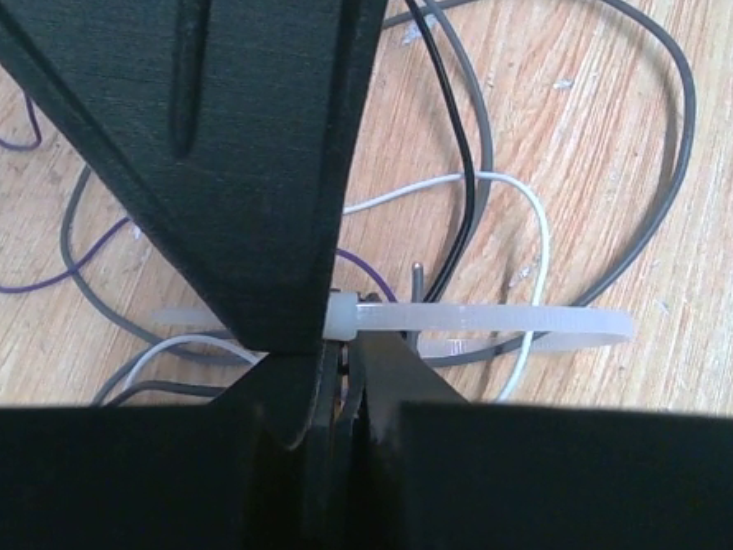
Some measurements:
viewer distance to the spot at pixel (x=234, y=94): 86 millimetres
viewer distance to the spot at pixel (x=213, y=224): 92 millimetres
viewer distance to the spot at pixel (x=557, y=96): 190 millimetres
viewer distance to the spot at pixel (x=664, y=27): 187 millimetres
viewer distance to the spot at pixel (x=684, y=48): 184 millimetres
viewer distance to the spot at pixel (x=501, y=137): 192 millimetres
